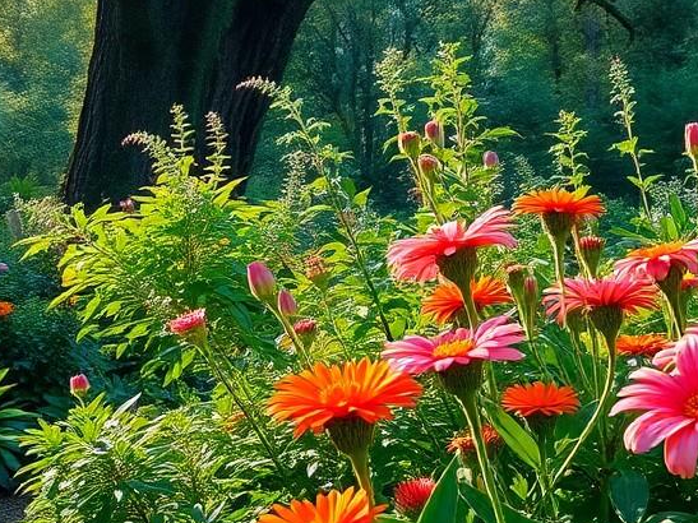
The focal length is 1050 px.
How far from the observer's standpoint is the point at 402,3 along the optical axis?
1820 centimetres

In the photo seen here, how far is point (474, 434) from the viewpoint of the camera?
2.93 feet

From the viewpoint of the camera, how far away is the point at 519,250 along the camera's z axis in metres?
1.88

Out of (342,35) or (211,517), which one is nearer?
(211,517)

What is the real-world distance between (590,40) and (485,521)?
20.8 meters

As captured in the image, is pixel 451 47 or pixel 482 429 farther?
pixel 451 47

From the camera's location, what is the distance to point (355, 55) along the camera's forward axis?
60.2ft

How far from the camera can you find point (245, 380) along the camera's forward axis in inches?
67.9

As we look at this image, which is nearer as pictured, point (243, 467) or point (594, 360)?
point (594, 360)

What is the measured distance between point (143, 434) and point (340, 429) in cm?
79

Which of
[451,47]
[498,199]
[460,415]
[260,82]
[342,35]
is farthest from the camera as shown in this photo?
[342,35]

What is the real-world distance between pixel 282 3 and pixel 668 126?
12.0 meters

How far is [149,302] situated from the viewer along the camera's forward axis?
6.05ft

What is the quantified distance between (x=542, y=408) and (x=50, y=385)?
4.10 metres

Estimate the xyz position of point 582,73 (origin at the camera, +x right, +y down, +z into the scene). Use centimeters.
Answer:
(456, -372, 2074)

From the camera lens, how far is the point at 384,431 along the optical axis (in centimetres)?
145

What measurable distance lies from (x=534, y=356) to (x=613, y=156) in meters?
15.0

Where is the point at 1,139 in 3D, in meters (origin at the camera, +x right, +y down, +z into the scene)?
(-4.42, -1.55, 12.96)

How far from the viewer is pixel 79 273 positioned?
204 centimetres

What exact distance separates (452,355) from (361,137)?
18284mm

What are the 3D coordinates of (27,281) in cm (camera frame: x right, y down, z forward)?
(-172, 11, 549)

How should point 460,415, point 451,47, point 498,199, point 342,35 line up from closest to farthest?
1. point 460,415
2. point 451,47
3. point 498,199
4. point 342,35

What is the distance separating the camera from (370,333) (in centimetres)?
169
